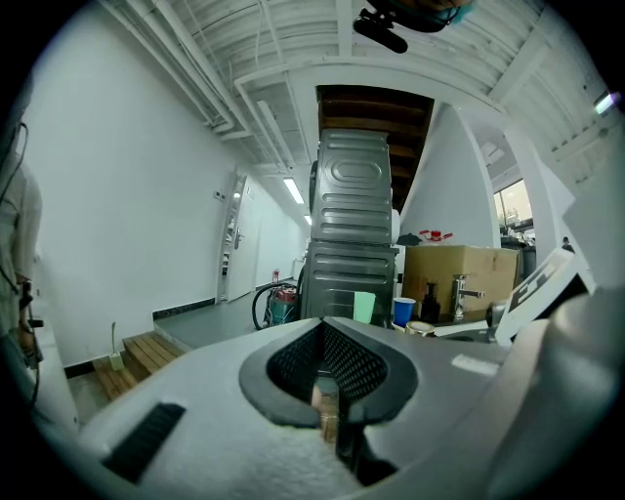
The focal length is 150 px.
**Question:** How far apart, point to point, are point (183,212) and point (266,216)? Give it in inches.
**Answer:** 69.9

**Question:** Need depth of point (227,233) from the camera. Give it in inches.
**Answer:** 74.1

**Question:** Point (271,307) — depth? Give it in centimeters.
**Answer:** 135.3

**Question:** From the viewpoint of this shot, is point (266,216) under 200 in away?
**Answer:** yes

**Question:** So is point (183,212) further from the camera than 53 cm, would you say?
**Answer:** yes

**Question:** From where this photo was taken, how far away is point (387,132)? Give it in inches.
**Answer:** 52.4

